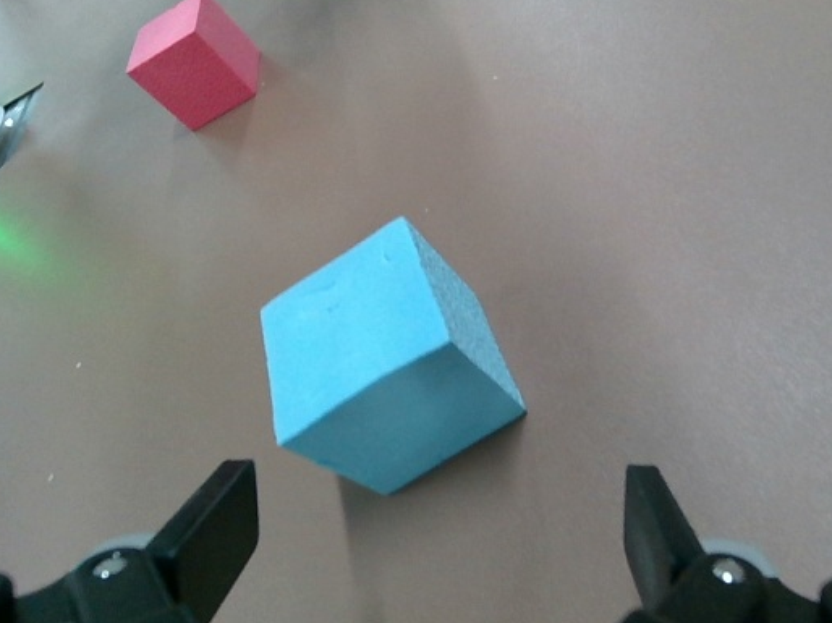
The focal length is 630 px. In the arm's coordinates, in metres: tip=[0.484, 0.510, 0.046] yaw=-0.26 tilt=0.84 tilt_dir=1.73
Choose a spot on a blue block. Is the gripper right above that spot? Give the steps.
Blue block: at (389, 376)
Going straight down, the gripper lands at: (523, 520)
Error right in the picture ~ -0.019 m
Error up in the picture ~ 0.031 m
Picture right, in the arm's axes = (cos(yaw), sin(yaw)) = (cos(-0.26), sin(-0.26)) = (0.966, -0.257)
Picture up, in the arm's axes = (-sin(yaw), cos(yaw)) = (0.257, 0.966)
Move = error right * picture right + error up * picture up = -0.019 * (0.966, -0.257) + 0.031 * (0.257, 0.966) = (-0.010, 0.035) m
Target = tip + move = (0.484, 0.510) + (-0.010, 0.035) = (0.474, 0.545) m
Length of the move = sqrt((-0.010)**2 + 0.035**2) = 0.036 m
Lined up (within 0.02 m)? 0.036 >= 0.02, so no
